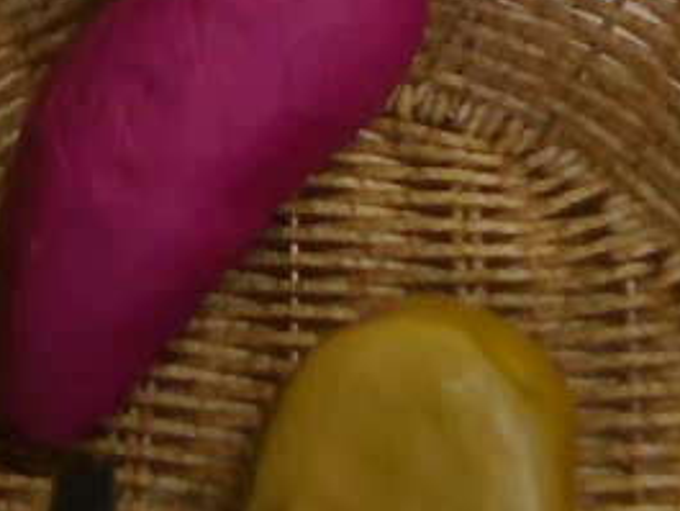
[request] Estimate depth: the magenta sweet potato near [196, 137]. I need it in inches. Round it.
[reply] 10
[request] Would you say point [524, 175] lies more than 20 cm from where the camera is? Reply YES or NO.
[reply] YES
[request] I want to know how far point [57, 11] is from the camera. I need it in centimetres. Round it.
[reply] 28
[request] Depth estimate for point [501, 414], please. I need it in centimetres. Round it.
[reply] 24
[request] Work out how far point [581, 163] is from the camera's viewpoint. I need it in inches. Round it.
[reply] 11
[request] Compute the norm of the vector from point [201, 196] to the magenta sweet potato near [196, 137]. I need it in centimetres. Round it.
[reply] 1
